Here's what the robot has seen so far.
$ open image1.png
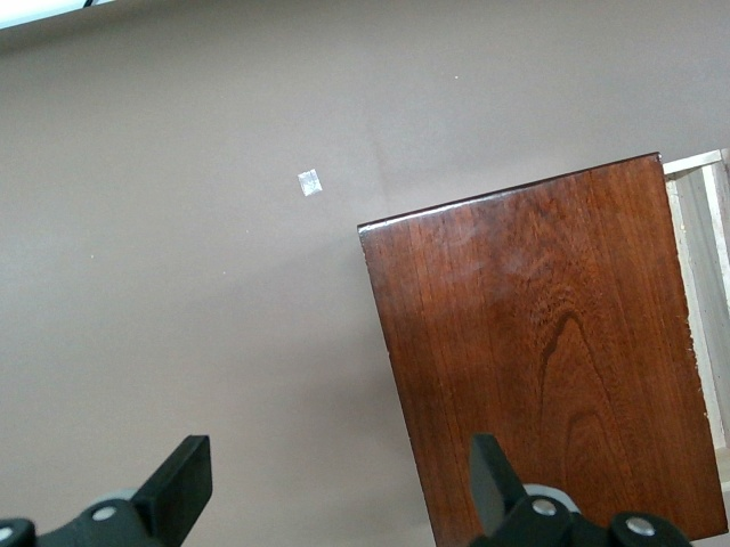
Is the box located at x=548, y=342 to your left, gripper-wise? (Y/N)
N
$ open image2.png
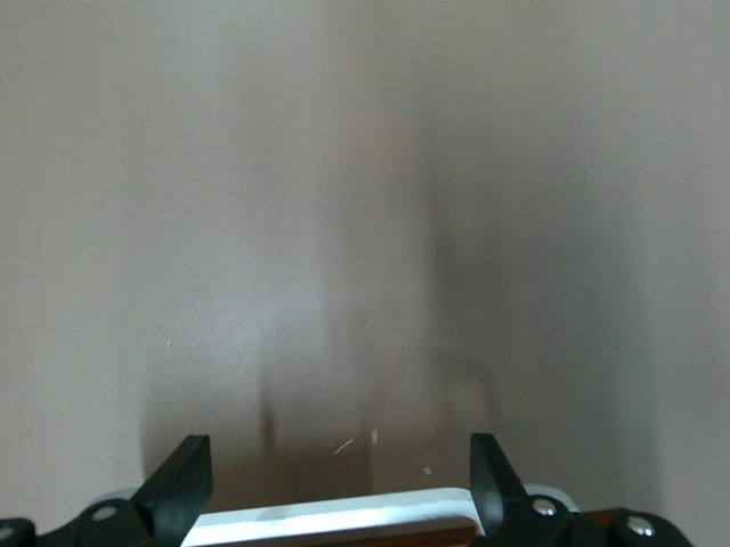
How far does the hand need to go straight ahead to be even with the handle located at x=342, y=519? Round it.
roughly 4 cm
